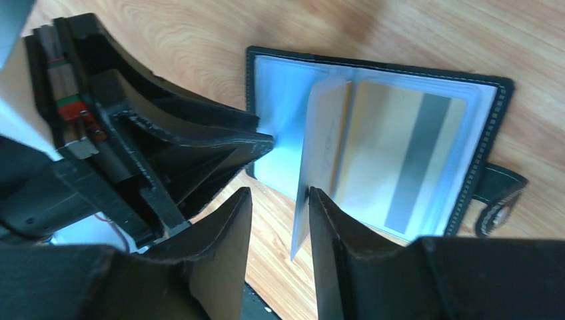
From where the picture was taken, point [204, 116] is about 6.9 inches away.
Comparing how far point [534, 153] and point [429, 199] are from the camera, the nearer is point [534, 153].
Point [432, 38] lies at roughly 5.5 inches from the camera.
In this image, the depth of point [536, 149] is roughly 5.2 inches.
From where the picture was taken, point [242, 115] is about 7.7 inches away.
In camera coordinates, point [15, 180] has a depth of 4.4 inches.
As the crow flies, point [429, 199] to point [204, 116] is 5.5 inches.
